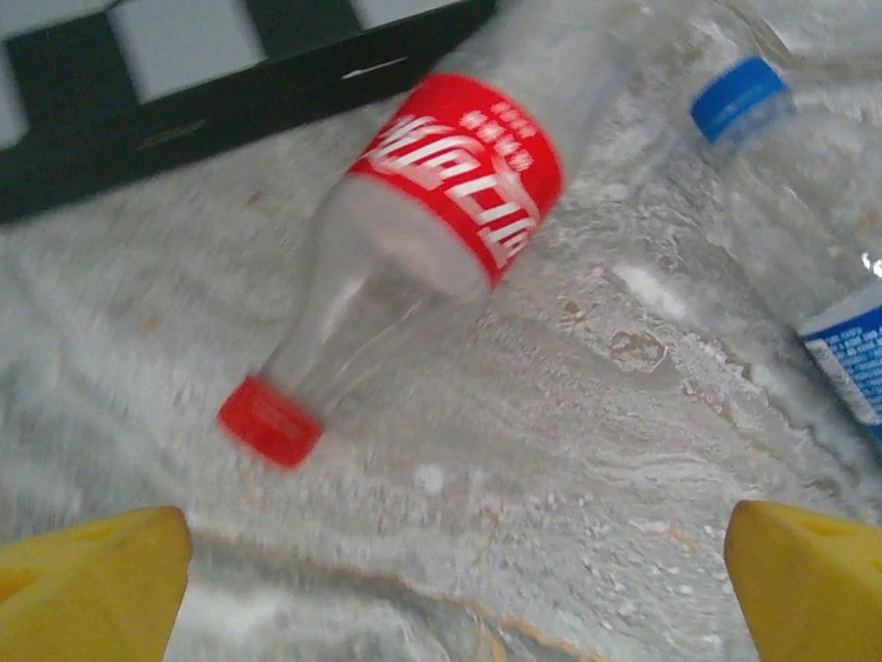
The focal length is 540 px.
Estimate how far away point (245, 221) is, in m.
0.213
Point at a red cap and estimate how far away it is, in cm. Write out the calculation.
Pixel: (258, 414)
Endpoints: (252, 448), (288, 400)
Size in the image = sqrt((288 - 252)^2 + (448 - 400)^2) = 60 px
True size: about 1.7 cm
Depth = focal length * true size / size in the image = 540 * 1.7 / 60 = 15.3 cm
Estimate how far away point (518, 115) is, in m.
0.163
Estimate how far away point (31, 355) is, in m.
0.197
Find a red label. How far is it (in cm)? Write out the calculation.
Pixel: (460, 148)
Endpoints: (398, 110), (540, 224)
Size in the image = sqrt((540 - 398)^2 + (224 - 110)^2) = 182 px
True size: about 5.7 cm
Depth = focal length * true size / size in the image = 540 * 5.7 / 182 = 16.9 cm
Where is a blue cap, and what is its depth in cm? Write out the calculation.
Pixel: (751, 82)
Endpoints: (720, 76), (746, 111)
Size in the image = sqrt((746 - 720)^2 + (111 - 76)^2) = 44 px
True size: about 1.6 cm
Depth = focal length * true size / size in the image = 540 * 1.6 / 44 = 19.6 cm
